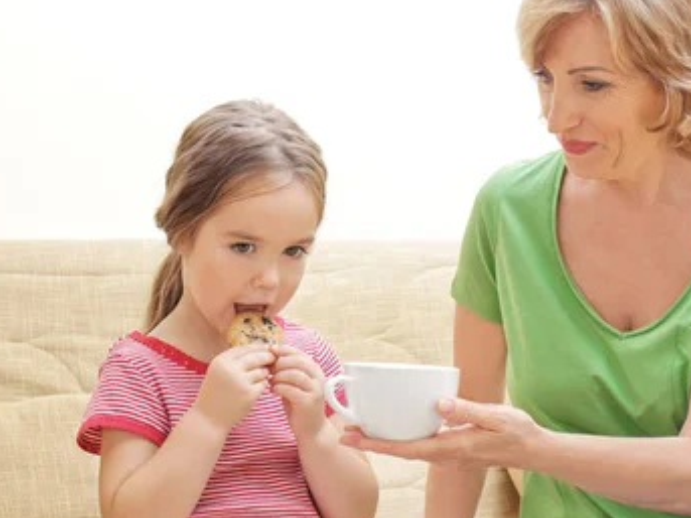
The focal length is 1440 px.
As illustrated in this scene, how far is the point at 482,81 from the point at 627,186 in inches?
55.7

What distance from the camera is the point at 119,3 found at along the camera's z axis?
2.84m

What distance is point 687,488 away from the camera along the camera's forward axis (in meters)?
1.58

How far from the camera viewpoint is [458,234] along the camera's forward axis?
311 cm

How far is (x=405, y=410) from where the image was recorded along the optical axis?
4.34 ft

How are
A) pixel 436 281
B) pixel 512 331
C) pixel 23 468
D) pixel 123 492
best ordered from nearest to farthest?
pixel 123 492, pixel 512 331, pixel 23 468, pixel 436 281

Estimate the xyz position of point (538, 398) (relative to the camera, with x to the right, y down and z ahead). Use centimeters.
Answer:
(24, 17, 175)

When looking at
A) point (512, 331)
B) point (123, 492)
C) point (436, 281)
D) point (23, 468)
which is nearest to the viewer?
point (123, 492)

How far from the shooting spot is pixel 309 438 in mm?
1600

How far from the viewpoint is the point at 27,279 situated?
94.0 inches

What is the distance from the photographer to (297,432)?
5.26 feet

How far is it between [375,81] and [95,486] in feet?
4.11

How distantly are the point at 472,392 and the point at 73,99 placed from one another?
1.25m

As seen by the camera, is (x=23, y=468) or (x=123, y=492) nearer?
(x=123, y=492)

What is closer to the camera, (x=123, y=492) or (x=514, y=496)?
(x=123, y=492)

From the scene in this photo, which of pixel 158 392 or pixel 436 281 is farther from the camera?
pixel 436 281

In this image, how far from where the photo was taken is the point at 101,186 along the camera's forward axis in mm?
2800

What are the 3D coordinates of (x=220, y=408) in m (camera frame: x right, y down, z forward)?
(-0.13, 0.16, 1.51)

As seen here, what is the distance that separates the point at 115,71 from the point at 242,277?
1348mm

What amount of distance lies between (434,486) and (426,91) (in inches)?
57.8

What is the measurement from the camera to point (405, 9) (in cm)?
310

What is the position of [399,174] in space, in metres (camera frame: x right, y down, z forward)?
(0.12, -0.18, 3.06)

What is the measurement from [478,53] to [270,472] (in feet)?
5.59
